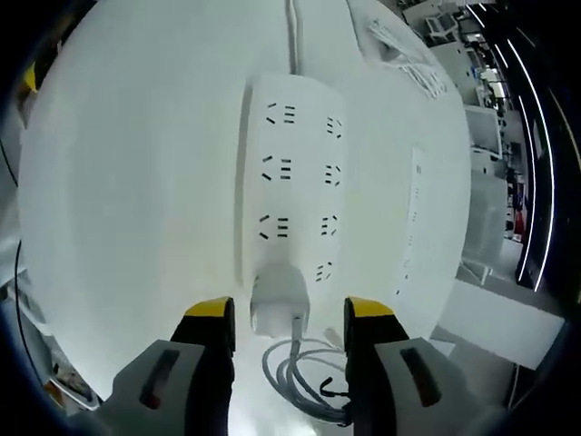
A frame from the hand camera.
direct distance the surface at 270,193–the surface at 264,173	0.6 inches.
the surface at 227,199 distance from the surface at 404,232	11.1 inches.
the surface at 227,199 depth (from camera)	6.4 inches.
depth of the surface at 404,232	11.2 inches.
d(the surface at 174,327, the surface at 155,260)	3.1 inches.
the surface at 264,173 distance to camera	5.7 inches.
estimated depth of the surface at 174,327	6.0 inches.
